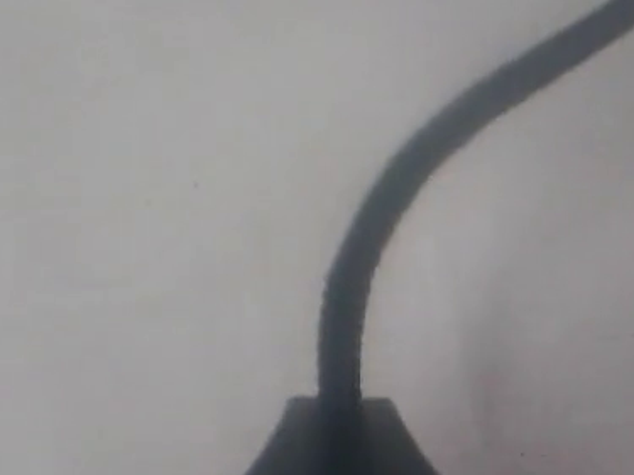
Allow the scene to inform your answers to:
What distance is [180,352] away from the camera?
0.824 ft

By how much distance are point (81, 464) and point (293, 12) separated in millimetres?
152

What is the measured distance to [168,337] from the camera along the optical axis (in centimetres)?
25.4

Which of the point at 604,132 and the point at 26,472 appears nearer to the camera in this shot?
the point at 604,132

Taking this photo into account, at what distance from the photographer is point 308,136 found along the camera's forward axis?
0.249m

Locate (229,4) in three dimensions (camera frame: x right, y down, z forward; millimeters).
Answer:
(-28, -74, 267)

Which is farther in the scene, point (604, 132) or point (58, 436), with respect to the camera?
point (58, 436)

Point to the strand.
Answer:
(487, 95)

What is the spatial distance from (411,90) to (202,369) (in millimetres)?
102

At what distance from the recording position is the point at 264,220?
0.249 metres

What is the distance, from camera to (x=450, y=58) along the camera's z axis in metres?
0.236

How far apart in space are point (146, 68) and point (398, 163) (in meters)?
0.094

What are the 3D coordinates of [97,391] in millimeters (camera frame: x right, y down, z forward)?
(-67, 47, 259)

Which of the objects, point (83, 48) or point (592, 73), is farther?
point (83, 48)

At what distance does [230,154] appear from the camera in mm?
258

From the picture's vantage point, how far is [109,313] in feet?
0.862

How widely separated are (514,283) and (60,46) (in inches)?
6.86

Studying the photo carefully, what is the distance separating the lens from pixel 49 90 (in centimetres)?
28.8
